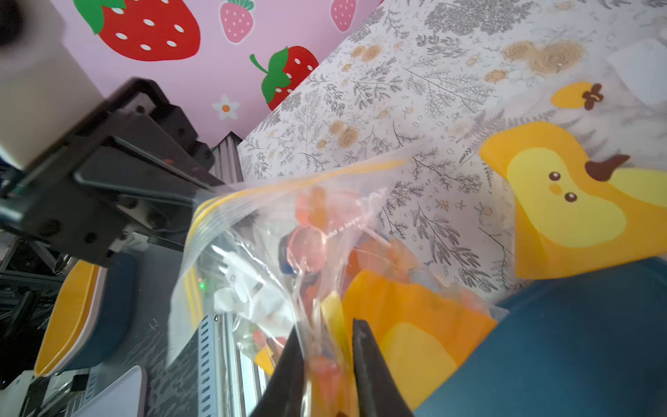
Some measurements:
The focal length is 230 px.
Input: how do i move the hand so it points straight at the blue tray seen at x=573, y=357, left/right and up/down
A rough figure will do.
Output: 18 cm right and 8 cm down
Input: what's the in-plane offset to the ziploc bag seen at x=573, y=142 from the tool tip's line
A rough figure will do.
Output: 21 cm right and 4 cm up
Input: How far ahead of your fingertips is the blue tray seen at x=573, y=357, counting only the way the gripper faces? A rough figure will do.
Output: about 5 cm
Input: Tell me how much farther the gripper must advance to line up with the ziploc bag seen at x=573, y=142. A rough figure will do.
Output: about 14 cm
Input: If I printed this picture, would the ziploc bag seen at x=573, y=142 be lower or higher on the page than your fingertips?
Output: higher
